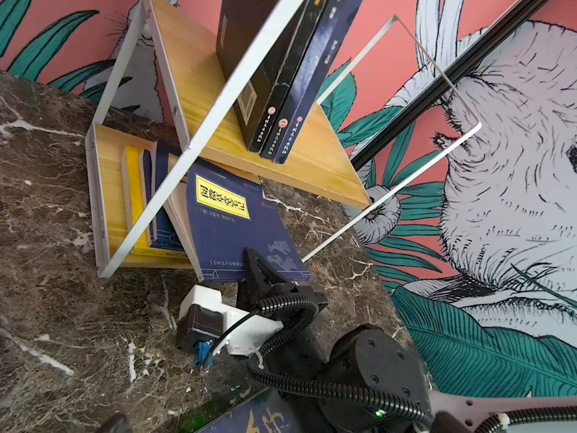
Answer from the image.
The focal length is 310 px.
Input: Would a rule saying the gripper must be to the right of the yellow book at (134, 179), in the camera's view, be satisfied?
Output: yes
Input: In the camera image, with column numbers increasing rightward, does the yellow label at (212, 196) have a smaller or larger column number than the gripper?
Output: smaller
Input: Which side of the frame, right or left, holds the yellow book at (134, 179)?
Output: left
